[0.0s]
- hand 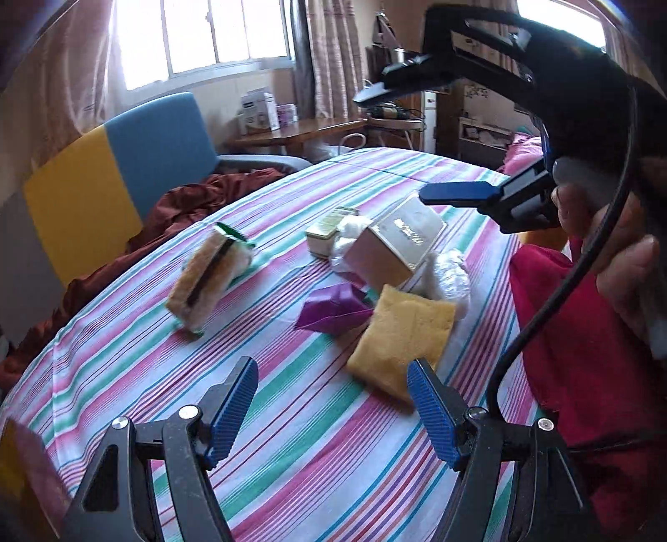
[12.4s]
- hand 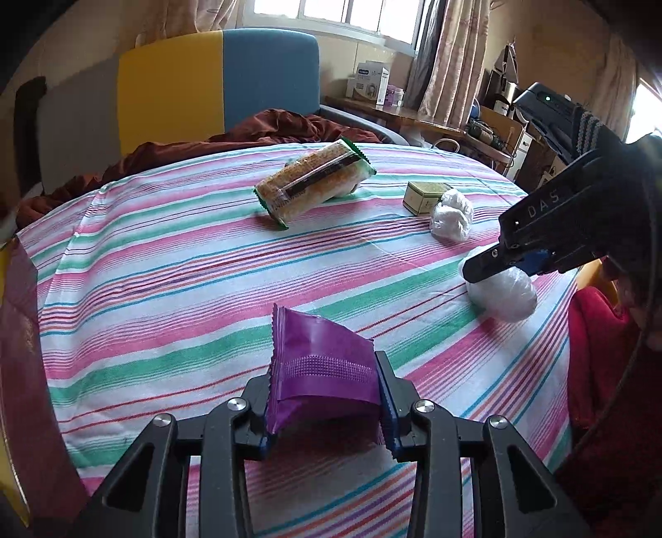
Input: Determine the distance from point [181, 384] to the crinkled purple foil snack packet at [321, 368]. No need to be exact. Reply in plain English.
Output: Straight-line distance, point [181, 384] to the crinkled purple foil snack packet at [321, 368]: 0.08 m.
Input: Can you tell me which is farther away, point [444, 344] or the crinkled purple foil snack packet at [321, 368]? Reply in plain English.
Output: Checking point [444, 344] against the crinkled purple foil snack packet at [321, 368], the farther from the camera turns out to be point [444, 344].
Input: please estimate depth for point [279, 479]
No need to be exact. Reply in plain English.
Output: Seen from the camera, point [279, 479] lies at a depth of 0.09 m.
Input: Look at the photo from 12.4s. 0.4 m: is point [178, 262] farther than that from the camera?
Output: no
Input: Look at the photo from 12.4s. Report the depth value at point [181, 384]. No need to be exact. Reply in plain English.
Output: The range from the camera to point [181, 384] is 0.11 m.
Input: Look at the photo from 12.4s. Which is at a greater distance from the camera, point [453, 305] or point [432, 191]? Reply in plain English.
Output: Between point [432, 191] and point [453, 305], the one that lies farther from the camera is point [432, 191].
